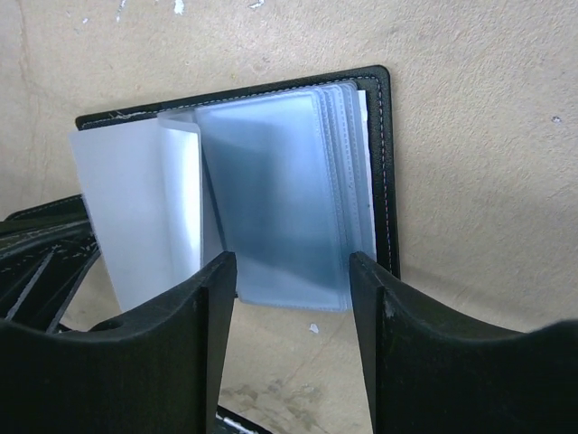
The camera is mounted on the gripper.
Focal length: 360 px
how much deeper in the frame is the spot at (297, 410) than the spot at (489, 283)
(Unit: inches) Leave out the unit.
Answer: 2.7
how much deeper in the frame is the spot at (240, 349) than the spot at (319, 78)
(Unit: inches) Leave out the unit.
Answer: 2.9
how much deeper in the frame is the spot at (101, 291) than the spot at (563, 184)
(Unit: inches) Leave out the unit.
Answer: 4.4
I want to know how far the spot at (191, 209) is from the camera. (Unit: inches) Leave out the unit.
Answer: 4.8
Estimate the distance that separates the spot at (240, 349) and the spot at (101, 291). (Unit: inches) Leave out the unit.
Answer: 4.2
